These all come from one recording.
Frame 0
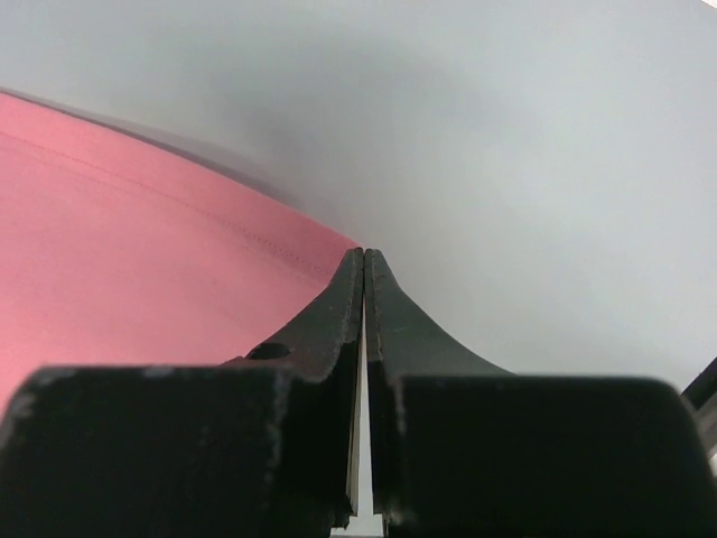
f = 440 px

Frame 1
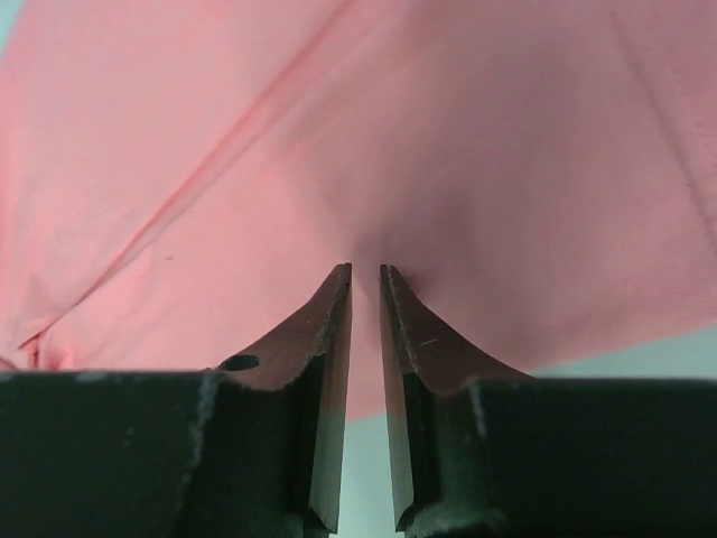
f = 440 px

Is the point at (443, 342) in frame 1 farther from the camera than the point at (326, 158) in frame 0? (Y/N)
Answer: N
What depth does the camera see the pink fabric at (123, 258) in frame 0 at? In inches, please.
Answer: 8.1 inches
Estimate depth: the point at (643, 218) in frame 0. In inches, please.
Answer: 6.8 inches
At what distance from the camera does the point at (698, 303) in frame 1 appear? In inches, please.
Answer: 4.3 inches
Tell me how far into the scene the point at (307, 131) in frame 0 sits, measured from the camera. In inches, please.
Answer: 7.0 inches
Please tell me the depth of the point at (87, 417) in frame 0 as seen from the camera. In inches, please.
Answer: 1.3 inches
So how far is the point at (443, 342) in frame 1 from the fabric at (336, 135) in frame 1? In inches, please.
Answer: 3.5 inches
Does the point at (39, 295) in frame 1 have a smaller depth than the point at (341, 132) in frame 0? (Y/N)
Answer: N
